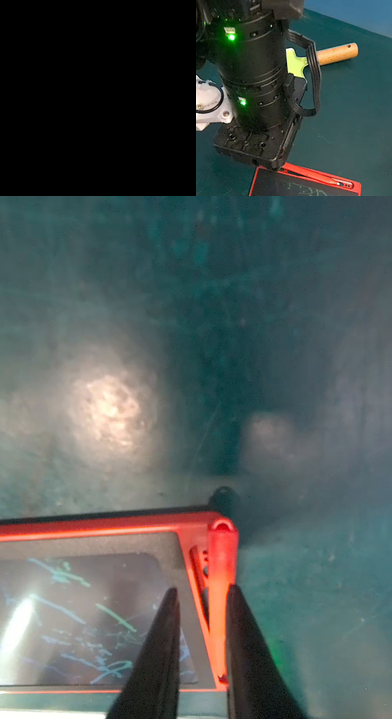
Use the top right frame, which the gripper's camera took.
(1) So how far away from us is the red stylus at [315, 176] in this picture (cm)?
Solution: 34.2 centimetres
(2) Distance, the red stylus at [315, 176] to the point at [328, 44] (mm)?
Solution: 243 millimetres
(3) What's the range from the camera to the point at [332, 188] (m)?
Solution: 0.336 metres
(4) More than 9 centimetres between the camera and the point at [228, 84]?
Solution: yes
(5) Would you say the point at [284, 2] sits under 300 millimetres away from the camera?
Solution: yes
